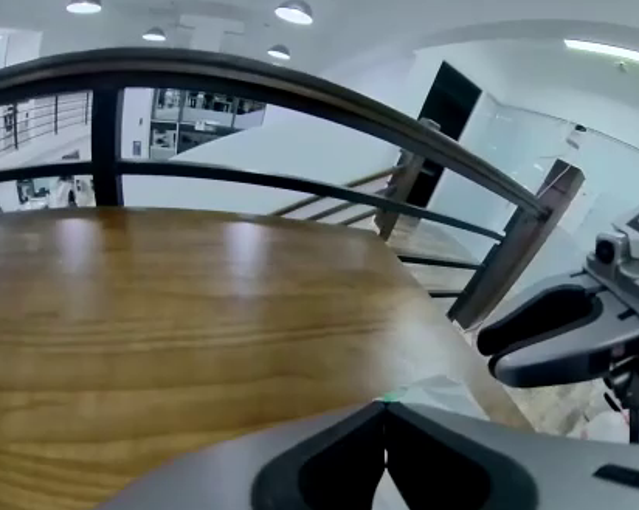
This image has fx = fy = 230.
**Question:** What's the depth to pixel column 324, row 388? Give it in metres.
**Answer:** Roughly 0.205 metres

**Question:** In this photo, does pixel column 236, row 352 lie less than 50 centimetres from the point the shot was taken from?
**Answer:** Yes

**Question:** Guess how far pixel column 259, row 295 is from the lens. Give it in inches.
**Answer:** Roughly 11.8 inches

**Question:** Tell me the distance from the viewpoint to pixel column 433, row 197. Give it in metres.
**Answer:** Roughly 3.877 metres

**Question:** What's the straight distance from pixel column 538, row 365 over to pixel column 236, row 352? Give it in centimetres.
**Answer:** Roughly 24.9 centimetres

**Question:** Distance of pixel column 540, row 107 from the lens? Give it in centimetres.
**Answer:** Roughly 222.6 centimetres

